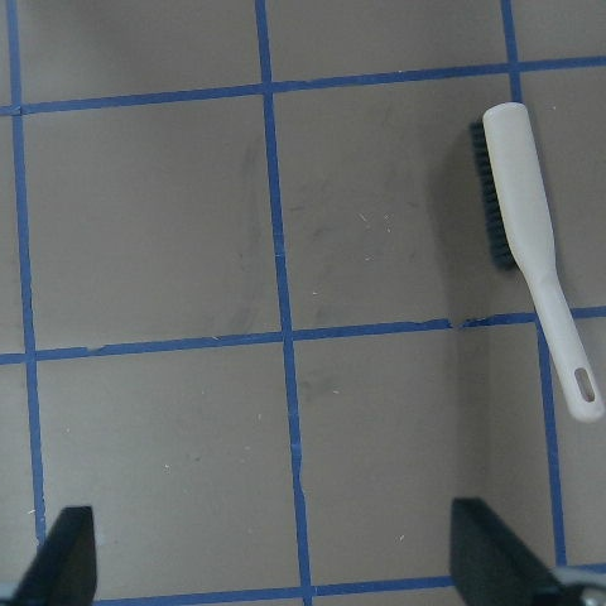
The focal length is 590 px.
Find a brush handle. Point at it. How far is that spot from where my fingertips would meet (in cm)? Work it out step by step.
Where the fingertips would meet: at (268, 515), depth ≈ 16.0 cm
Brush handle: at (580, 385), depth ≈ 46.0 cm
Forward = object depth - fingertip depth = 46.0 - 16.0 = 30.0 cm
Right of the fingertips ≈ 26.8 cm
Down from the fingertips ≈ 0.6 cm
Straight-line distance = √(forward² + right² + down²) = √(30.0² + 26.8² + 0.6²) = 40.2 cm
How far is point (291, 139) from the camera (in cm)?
55.1
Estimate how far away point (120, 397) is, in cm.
54.9
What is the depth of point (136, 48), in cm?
55.7
